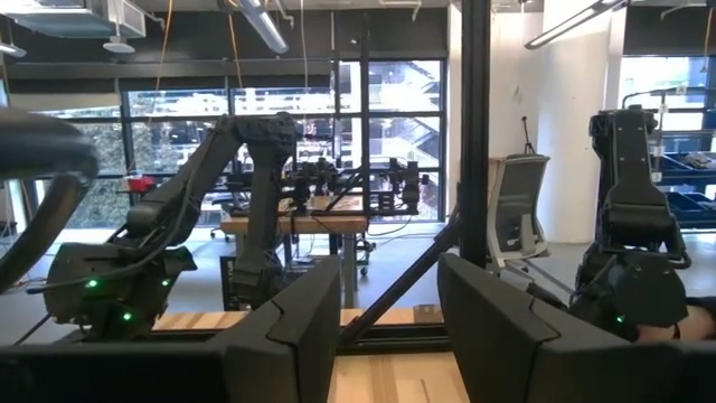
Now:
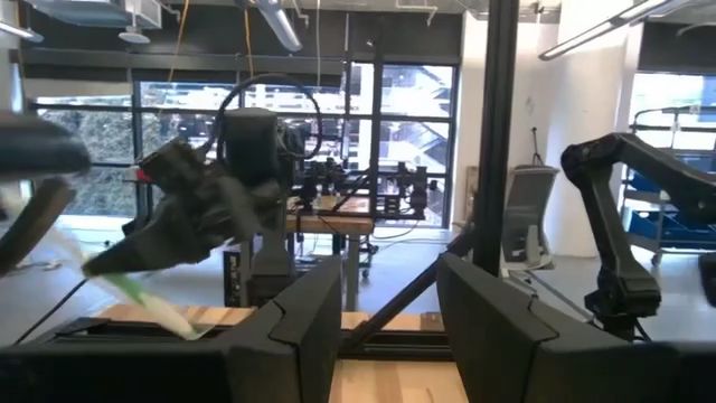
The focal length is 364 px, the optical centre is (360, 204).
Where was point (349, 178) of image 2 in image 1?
[342, 177]
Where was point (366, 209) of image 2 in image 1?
[360, 207]
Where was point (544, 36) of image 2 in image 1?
[529, 25]
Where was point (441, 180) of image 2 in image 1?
[434, 174]
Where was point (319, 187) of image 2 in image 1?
[312, 188]
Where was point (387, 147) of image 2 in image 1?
[380, 144]
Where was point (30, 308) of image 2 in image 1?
[29, 324]
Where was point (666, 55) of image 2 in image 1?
[650, 38]
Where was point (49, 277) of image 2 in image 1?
hidden
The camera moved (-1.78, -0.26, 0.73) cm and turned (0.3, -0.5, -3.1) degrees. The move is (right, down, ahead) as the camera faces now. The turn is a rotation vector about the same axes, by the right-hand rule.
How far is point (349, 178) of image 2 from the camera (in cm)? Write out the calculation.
Same point in image 1: (342, 177)
Lens distortion: small
Corrected for the turn = (342, 177) rotated by (-0.3, 0.5, 3.1) degrees = (347, 178)
Disparity in x = 347 − 349 = -2 px, too small to triangulate
Estimated depth ≈ 248.0 cm
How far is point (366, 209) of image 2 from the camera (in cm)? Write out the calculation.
Same point in image 1: (360, 207)
Lens distortion: small
Corrected for the turn = (360, 207) rotated by (-0.3, 0.5, 3.1) degrees = (363, 209)
Disparity in x = 363 − 366 = -3 px, too small to triangulate
Estimated depth ≈ 215.8 cm
